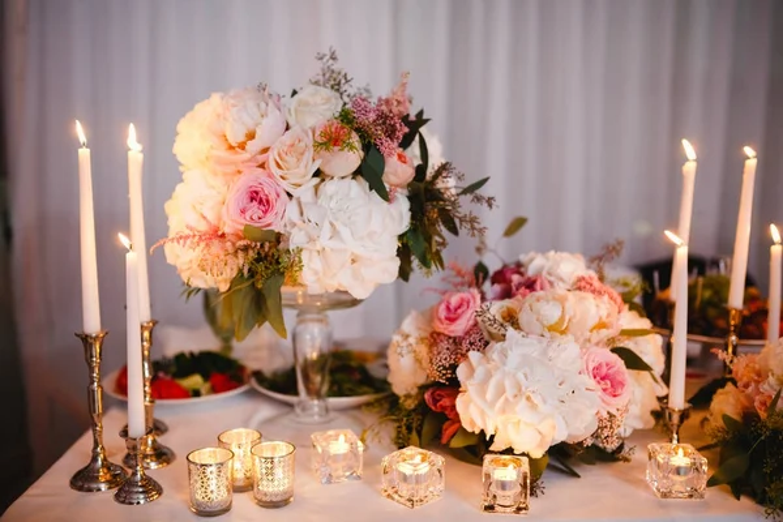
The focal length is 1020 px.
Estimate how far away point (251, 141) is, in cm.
117.1
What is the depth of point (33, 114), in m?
1.80
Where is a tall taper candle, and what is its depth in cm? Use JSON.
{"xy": [86, 238], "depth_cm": 111.8}
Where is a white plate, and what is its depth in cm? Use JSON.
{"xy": [170, 402], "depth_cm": 138.5}
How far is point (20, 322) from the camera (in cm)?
184.5
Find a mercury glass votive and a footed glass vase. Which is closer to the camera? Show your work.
Mercury glass votive: pixel (210, 480), depth ≈ 107.3 cm
Footed glass vase: pixel (313, 349), depth ≈ 133.4 cm
Compare the depths: 107.3 < 133.4
Closer: mercury glass votive
